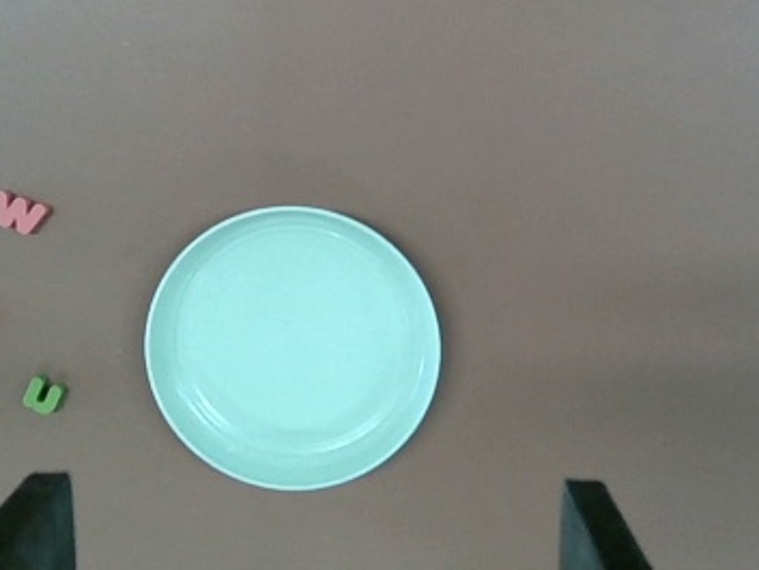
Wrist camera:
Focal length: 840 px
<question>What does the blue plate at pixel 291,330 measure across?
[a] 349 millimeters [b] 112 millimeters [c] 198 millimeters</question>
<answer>[c] 198 millimeters</answer>
